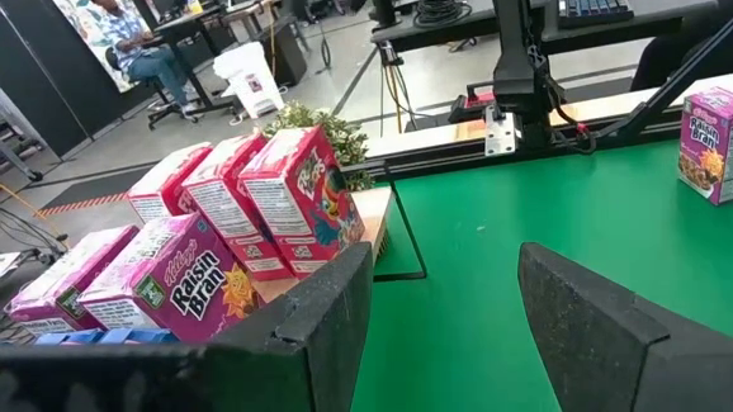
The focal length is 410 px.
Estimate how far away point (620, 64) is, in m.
2.658
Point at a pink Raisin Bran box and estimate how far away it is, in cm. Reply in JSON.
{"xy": [723, 115], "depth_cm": 43.6}
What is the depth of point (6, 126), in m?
4.204
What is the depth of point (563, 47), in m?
0.953
